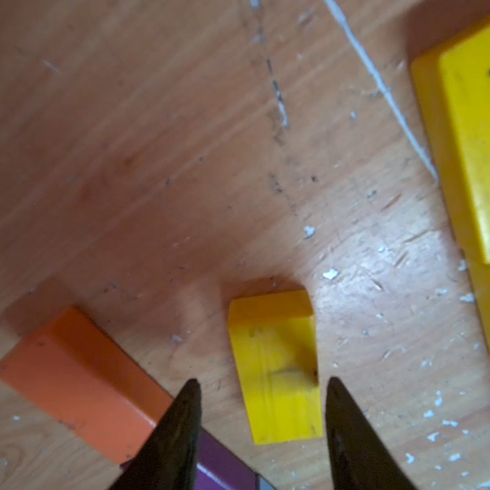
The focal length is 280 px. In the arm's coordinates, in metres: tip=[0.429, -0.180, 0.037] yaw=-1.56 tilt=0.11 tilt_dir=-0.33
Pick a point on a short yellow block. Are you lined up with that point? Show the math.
Short yellow block: at (275, 368)
Going straight down, the gripper lands at: (262, 384)
Gap right in the picture ≈ 0.005 m
Gap up in the picture ≈ 0.007 m
Picture right, in the arm's axes = (cos(yaw), sin(yaw)) = (cos(-1.56), sin(-1.56)) = (0.011, -1.000)
Picture up, in the arm's axes = (-sin(yaw), cos(yaw)) = (1.000, 0.011)
Move = gap right × picture right + gap up × picture up = 0.005 × (0.011, -1.000) + 0.007 × (1.000, 0.011) = (0.007, -0.005) m
Target = tip + move = (0.429, -0.180) + (0.007, -0.005) = (0.436, -0.185) m
Length of the move = √(0.007² + (-0.005)²) = 0.009 m
Lined up (within 0.02 m)? 0.009 < 0.02, so yes
